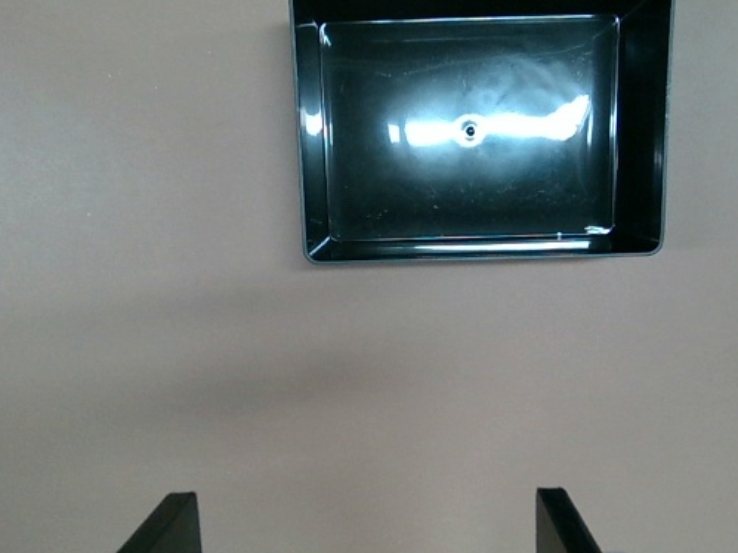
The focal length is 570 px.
1. What depth would a depth sensor at the camera report for the box seen at (642, 113)? (Unit: centimetres) Just the number.
52.7
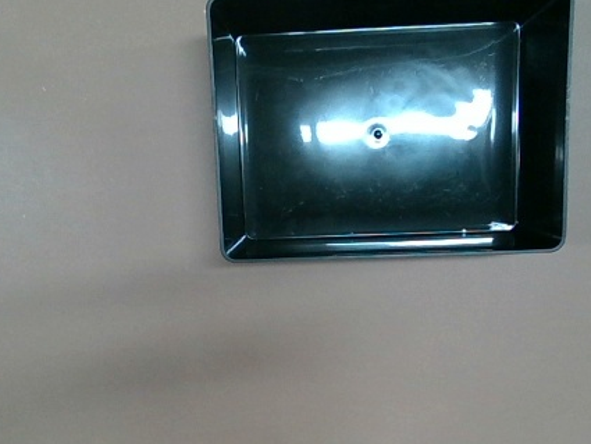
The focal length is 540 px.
2. What depth would a depth sensor at the camera report for the spot at (511, 227)? (Unit: centimetres) Just the number.
59.2
